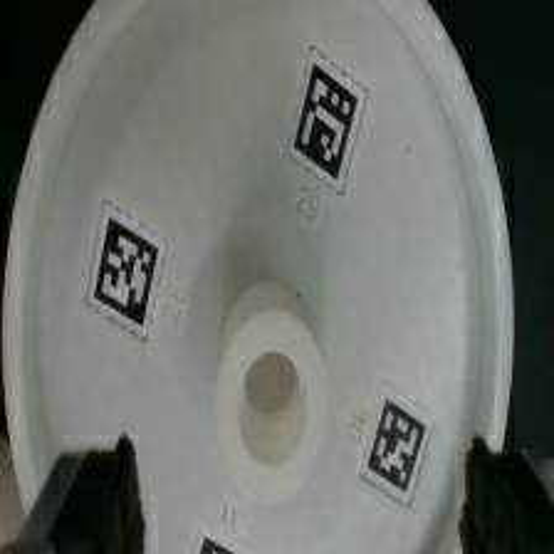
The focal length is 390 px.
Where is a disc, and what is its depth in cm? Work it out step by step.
Location: (263, 246)
Opposite edges: (8, 277), (510, 277)
Apparent size = 510 - 8 = 502 px
Physical size: about 18.9 cm
Depth = focal length * physical size / apparent size = 390 * 18.9 / 502 = 14.7 cm
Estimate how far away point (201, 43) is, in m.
0.147
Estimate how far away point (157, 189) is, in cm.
15.4
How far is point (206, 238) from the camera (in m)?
0.158
